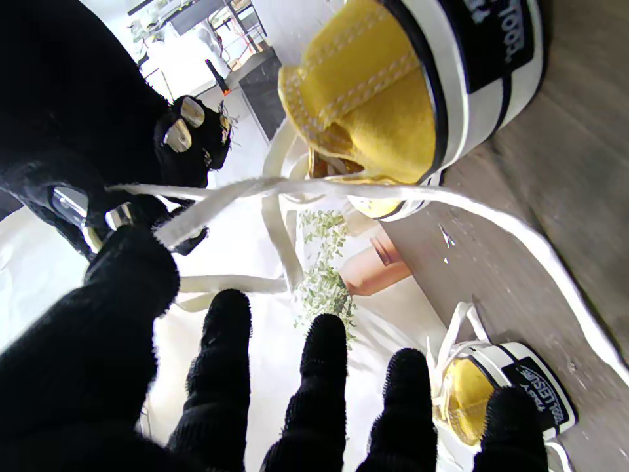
In this picture, how far from the camera is point (x=455, y=183)?
=> ~20.8 cm
Looking at this photo, what's the depth of point (x=477, y=418)?
=> ~21.3 cm
distance camera point (x=587, y=400)
=> ~17.8 cm
Could you estimate how far point (x=595, y=322) is from the camera?
=> ~13.6 cm
How much distance lies between point (x=455, y=183) and point (x=494, y=107), point to point?
=> ~10.9 cm
I'm wondering how far point (x=477, y=418) is from point (x=364, y=259).
=> ~41.0 cm
